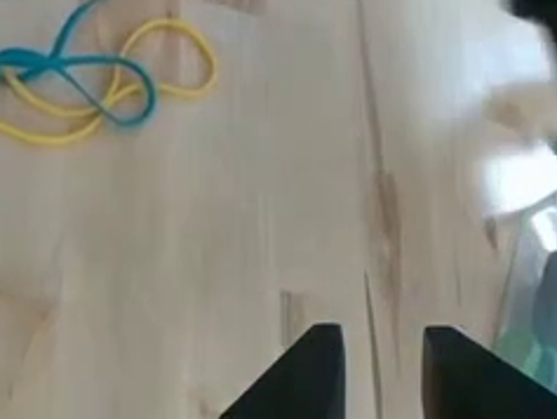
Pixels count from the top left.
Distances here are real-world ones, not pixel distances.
### If I drew a straight line from pixel 443,130 to pixel 175,321, how long would it be?
approximately 7.3 inches

### For my depth test, please say which of pixel 29,391 and pixel 311,245 is the farther object.
pixel 311,245

### Find the distance between pixel 443,130 and the camera.
approximately 15.5 inches

### Which one is more in the foreground, pixel 175,321 or pixel 323,102?
pixel 175,321

### I want the one farther from the camera, pixel 69,382 or pixel 198,165.
pixel 198,165

